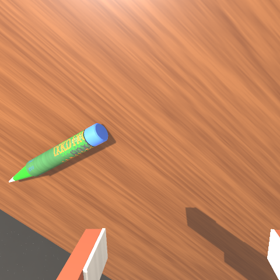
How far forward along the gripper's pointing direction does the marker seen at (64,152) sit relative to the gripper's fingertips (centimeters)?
9.2 centimeters
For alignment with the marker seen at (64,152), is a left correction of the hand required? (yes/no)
yes
